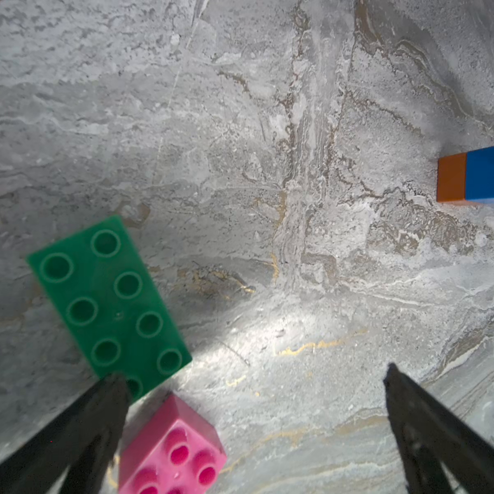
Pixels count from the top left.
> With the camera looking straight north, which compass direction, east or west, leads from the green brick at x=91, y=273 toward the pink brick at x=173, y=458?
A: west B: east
B: east
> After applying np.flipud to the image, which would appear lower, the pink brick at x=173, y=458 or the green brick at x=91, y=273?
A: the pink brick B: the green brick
B: the green brick
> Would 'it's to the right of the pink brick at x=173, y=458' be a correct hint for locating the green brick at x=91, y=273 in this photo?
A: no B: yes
A: no
